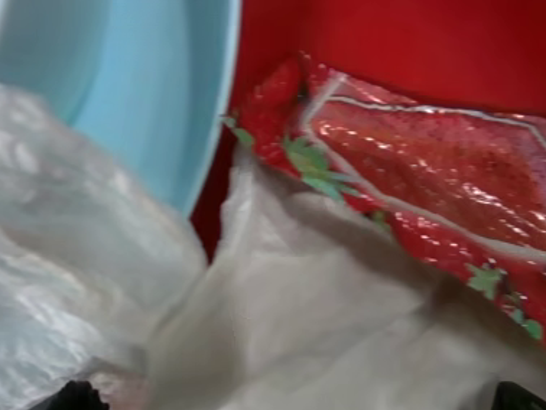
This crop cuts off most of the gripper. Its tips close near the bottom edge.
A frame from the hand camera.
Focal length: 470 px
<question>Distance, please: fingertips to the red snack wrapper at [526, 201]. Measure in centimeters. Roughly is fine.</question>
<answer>About 6 centimeters.</answer>
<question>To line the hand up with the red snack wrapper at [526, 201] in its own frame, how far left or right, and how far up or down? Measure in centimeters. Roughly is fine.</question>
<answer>Right by 4 centimeters, up by 4 centimeters.</answer>
